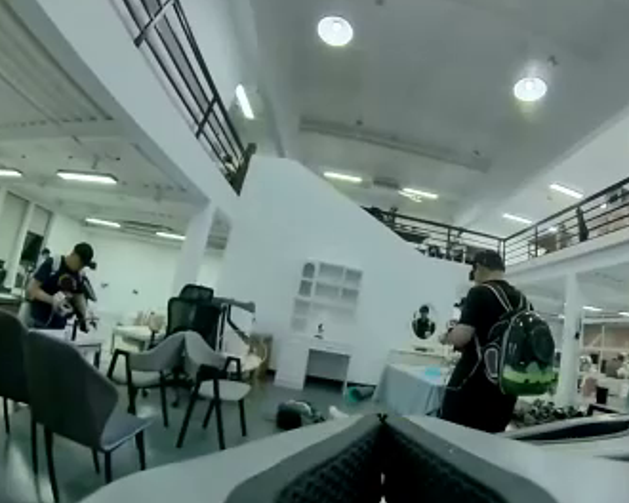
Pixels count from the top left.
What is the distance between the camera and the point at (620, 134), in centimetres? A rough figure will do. Depth: 368 cm.
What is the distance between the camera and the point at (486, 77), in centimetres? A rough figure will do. Depth: 445 cm.
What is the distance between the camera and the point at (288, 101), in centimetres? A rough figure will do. Depth: 661 cm.
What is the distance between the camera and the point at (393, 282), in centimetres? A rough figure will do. Depth: 469 cm.
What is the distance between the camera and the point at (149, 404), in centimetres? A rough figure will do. Depth: 239 cm.
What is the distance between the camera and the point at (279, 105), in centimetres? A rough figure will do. Depth: 619 cm.
